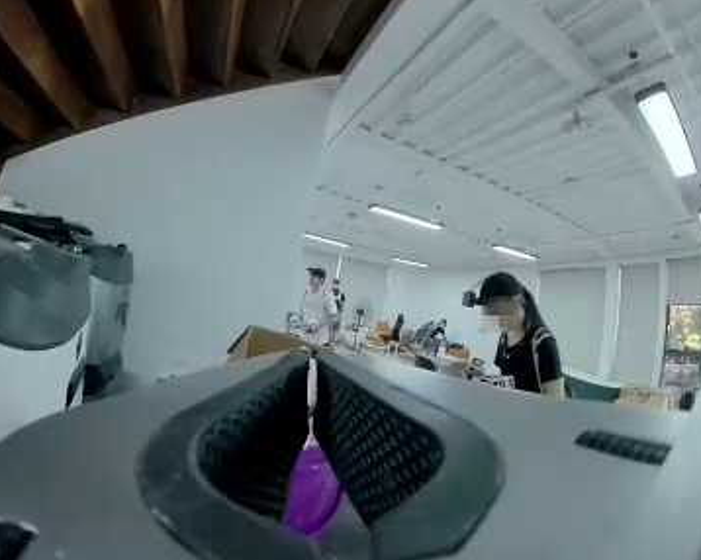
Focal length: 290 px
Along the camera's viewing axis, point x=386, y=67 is 1.41 m out.
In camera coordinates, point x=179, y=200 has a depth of 1.31 m.
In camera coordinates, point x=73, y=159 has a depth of 1.02 m.
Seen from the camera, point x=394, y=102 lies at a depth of 2.07 m.
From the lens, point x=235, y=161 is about 1.43 m away.
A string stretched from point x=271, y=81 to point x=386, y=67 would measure 0.70 m.
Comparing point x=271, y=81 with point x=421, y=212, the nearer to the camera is point x=271, y=81.
